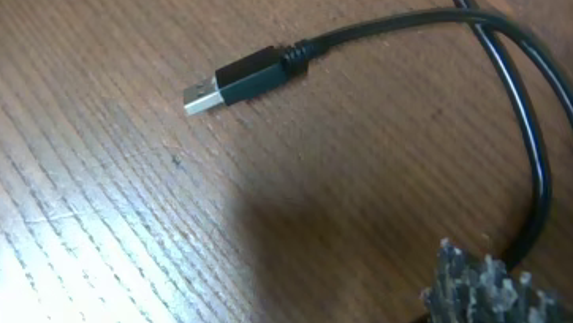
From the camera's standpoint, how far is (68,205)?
0.548 ft

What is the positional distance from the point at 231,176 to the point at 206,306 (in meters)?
0.04

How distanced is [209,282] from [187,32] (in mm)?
83

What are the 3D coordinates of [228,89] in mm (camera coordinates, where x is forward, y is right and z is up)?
(163, -19, 23)

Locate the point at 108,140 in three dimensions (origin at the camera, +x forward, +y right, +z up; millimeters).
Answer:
(168, -61, 7)

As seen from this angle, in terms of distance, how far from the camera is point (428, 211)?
16.3 cm

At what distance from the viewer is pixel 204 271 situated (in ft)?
0.54

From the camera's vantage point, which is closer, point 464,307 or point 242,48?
point 464,307

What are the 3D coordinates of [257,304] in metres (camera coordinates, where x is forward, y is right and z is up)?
(0.162, -0.010, -0.044)

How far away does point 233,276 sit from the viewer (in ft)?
0.54

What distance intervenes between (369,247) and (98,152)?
0.303 feet

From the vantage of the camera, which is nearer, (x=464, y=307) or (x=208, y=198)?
(x=464, y=307)

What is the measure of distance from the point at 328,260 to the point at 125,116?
0.265ft

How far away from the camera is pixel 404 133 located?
0.541ft

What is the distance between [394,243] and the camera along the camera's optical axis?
162mm

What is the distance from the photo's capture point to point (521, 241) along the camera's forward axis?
0.16 m

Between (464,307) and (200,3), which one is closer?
(464,307)

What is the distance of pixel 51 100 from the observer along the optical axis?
0.559 feet

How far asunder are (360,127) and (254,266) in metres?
0.05

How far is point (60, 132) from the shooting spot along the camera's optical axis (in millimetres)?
169

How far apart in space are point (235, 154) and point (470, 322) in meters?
0.09
